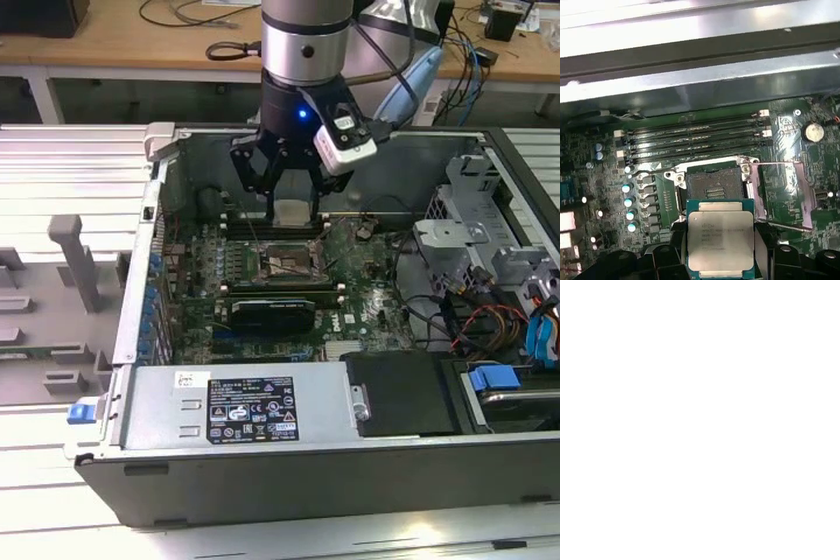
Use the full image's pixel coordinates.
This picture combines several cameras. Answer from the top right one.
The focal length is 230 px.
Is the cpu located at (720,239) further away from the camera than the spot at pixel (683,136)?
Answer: No.
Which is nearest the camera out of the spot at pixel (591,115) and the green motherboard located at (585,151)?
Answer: Closer: the spot at pixel (591,115)
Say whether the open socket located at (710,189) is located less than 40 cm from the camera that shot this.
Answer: Yes.
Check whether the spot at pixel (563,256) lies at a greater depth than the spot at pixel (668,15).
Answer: No.
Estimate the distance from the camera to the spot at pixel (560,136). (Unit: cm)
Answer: It's 25.0 cm away.
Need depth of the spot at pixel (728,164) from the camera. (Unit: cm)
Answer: Roughly 24.6 cm from the viewpoint.
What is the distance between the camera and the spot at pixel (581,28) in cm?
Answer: Depth: 27.0 cm.
